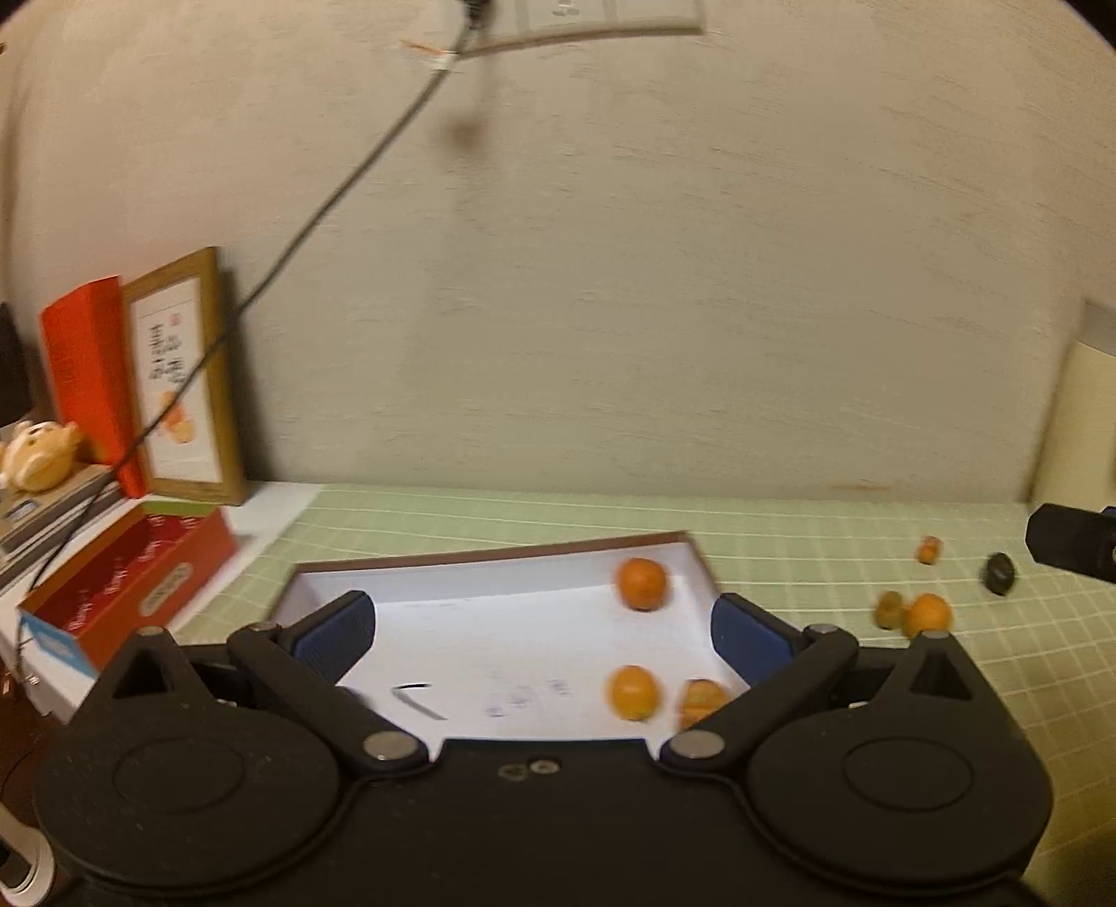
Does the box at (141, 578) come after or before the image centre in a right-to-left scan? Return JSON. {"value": "after"}
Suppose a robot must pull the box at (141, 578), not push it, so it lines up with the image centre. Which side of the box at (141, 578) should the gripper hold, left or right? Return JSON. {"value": "right"}
